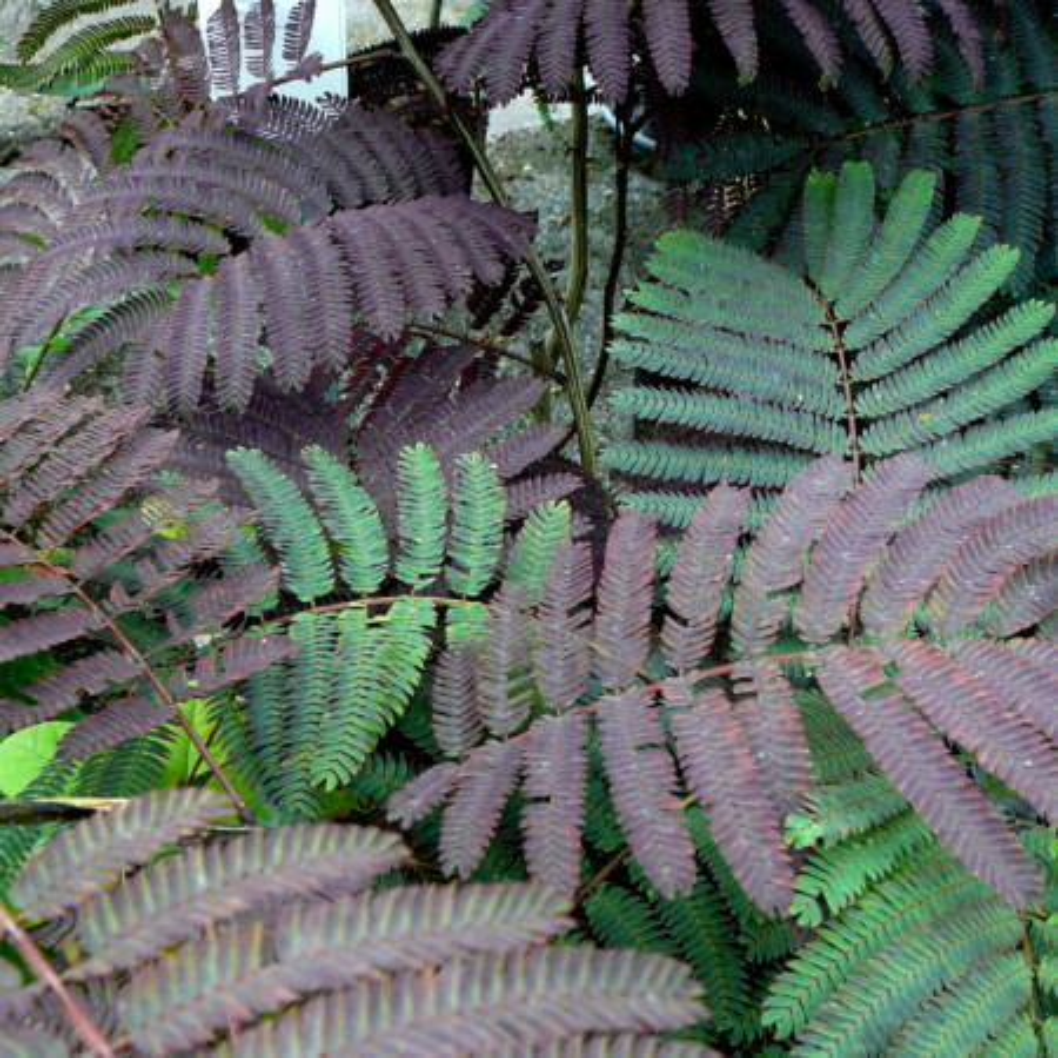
Prompt: How wide is the thin branch at pixel column 619, row 240 from the gripper's point of view? In cm, please. Answer in a sentence.
Response: A gripper closing on the thin branch at pixel column 619, row 240 needs an opening of about 0.6 cm.

Prompt: I'm wondering whether the green leaflet at pixel column 288, row 525 is less wide than 3.1 cm. Reply YES or NO.
Response: YES

Prompt: The green leaflet at pixel column 288, row 525 length? In cm, please. Answer in a sentence.
Response: Judging from the image, the green leaflet at pixel column 288, row 525 is about 6.2 cm long.

Prompt: Measure the thin branch at pixel column 619, row 240 to the fern-like leaf at pixel column 111, row 847, straight line. In cm, please. Answer in a sentence.
Response: As the crow flies, the thin branch at pixel column 619, row 240 to the fern-like leaf at pixel column 111, row 847 is 57.0 cm.

